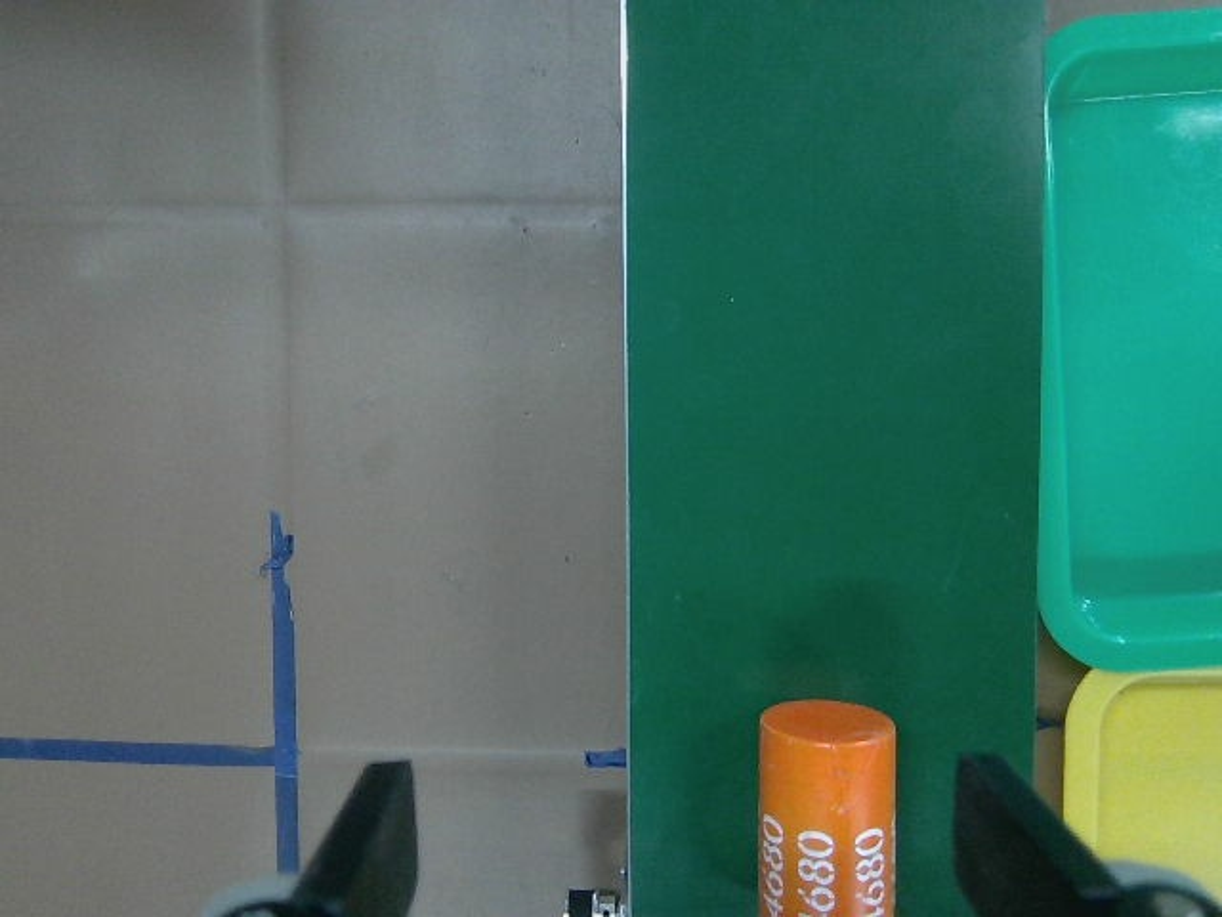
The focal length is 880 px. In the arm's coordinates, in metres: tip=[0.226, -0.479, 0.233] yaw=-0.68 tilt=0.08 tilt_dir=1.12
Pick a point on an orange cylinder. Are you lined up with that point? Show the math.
Orange cylinder: pixel (825, 749)
Spot straight below the gripper: (658, 614)
Offset right in the picture: about 0.052 m
Offset up in the picture: about -0.037 m
Picture right, in the arm's axes = (cos(yaw), sin(yaw)) = (cos(-0.68), sin(-0.68)) = (0.778, -0.629)
Picture up, in the arm's axes = (-sin(yaw), cos(yaw)) = (0.629, 0.778)
Move = offset right * picture right + offset up * picture up = 0.052 * (0.778, -0.629) + (-0.037) * (0.629, 0.778) = (0.017, -0.061) m
Target = tip + move = (0.226, -0.479) + (0.017, -0.061) = (0.243, -0.540) m
Distance to move = sqrt(0.017^2 + (-0.061)^2) = 0.063 m
Lined up (within 0.02 m)? 0.063 >= 0.02, so no
